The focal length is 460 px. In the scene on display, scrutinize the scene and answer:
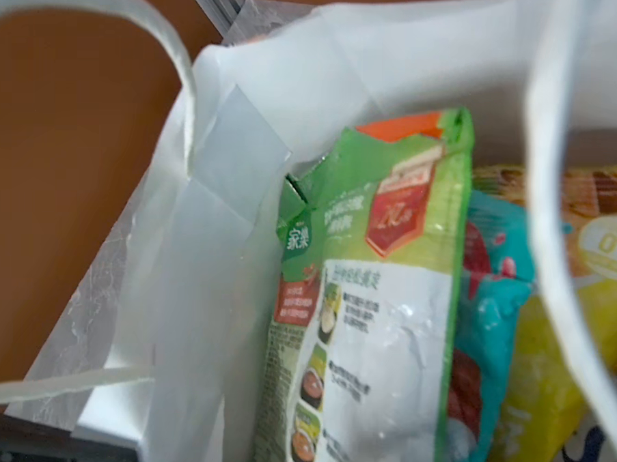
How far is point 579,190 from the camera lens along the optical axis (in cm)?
13.2

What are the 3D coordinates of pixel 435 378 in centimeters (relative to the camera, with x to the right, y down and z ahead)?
(2.7, 3.0, 9.6)

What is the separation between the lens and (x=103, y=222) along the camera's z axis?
57.9cm

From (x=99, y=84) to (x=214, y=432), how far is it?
48.1 cm

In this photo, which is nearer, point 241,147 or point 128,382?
point 128,382

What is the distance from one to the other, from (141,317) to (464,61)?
0.397 feet

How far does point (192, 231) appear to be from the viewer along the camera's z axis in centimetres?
15.2

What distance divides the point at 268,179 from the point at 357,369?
3.46 inches

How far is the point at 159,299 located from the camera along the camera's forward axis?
142mm

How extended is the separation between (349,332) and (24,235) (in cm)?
50.6

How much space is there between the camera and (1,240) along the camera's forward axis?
19.58 inches

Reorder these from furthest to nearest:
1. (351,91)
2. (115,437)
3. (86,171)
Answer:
(86,171)
(351,91)
(115,437)

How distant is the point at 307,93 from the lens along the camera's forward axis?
0.169 meters

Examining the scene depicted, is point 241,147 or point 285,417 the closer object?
point 285,417

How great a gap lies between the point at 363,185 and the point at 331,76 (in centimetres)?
4.6

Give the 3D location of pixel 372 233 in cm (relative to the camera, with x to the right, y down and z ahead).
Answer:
(1.8, 0.1, 12.4)

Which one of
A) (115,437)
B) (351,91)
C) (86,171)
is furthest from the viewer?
(86,171)

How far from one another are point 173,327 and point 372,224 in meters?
0.070

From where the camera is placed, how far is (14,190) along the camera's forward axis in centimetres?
49.5

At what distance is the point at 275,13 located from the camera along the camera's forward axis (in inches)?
23.25

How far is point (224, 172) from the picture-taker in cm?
16.3

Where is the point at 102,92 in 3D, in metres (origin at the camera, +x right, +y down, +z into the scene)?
(-0.231, -0.144, 0.538)

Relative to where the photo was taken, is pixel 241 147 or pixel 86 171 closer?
pixel 241 147
